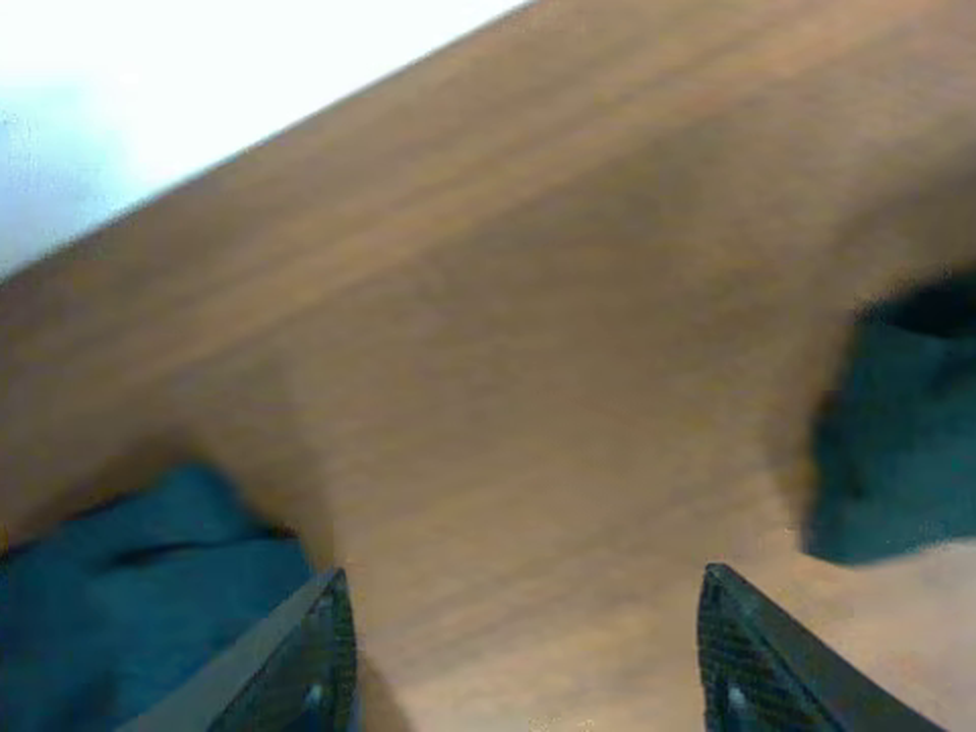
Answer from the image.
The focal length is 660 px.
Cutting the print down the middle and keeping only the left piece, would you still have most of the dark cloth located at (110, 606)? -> yes
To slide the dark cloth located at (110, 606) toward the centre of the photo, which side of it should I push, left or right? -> left
